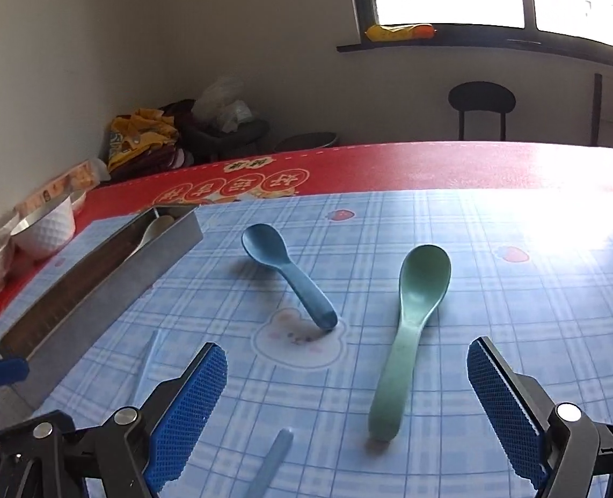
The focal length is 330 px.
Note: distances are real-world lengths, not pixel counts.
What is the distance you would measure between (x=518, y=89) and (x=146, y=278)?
4.318 feet

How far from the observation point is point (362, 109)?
1.184 meters

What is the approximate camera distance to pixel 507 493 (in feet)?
0.329

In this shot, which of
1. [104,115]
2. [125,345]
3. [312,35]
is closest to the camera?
[125,345]

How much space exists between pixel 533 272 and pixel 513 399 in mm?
196

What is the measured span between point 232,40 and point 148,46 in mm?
382

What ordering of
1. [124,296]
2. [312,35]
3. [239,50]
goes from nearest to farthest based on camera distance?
[124,296]
[312,35]
[239,50]

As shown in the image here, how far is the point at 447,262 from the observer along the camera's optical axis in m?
0.225

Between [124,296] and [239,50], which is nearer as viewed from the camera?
[124,296]

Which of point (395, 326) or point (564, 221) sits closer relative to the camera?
point (395, 326)

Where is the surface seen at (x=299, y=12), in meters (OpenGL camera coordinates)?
(-0.055, 0.904, -1.034)

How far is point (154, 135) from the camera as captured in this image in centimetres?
95.9

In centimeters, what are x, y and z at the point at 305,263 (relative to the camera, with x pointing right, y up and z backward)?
(-0.1, -1.3, -29.4)

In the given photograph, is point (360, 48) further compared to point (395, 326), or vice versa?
point (360, 48)

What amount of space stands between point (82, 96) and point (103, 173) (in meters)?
0.346

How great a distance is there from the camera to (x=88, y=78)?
870mm

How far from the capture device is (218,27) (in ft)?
3.677

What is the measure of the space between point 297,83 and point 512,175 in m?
1.037

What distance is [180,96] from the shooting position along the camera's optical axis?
1.320 metres

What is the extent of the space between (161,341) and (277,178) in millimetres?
322

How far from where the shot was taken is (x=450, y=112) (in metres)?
1.095

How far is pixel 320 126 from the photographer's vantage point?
1260 mm

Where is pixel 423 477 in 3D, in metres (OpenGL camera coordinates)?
(0.053, -0.109, -0.122)
